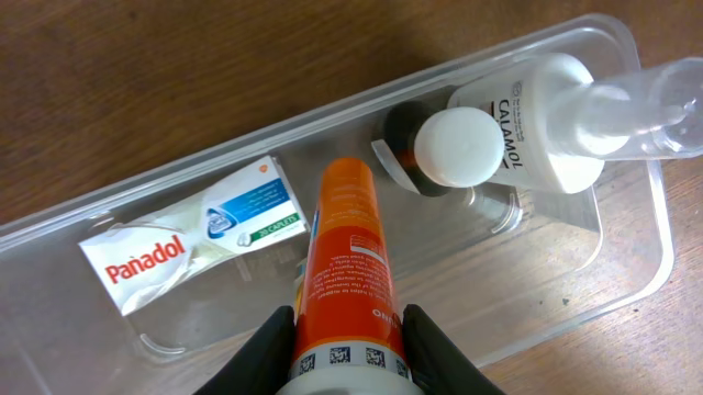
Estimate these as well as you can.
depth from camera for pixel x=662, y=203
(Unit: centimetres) around 27.2 cm
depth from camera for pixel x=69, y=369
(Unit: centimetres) around 24.9 cm
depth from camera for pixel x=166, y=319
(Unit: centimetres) around 24.9 cm
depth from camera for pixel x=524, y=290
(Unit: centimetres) around 27.2 cm
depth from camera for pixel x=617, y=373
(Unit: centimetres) around 29.2 cm
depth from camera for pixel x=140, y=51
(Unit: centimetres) around 22.2 cm
